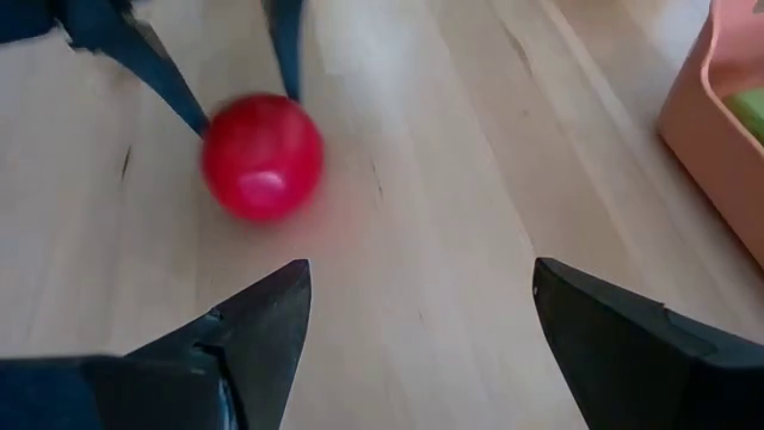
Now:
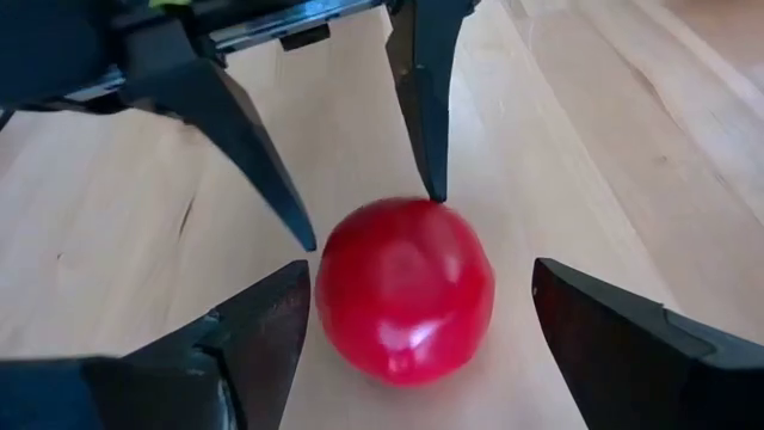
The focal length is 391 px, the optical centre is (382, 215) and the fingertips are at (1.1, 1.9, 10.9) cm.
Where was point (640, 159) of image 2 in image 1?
[508, 111]
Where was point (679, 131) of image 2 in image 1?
[538, 90]
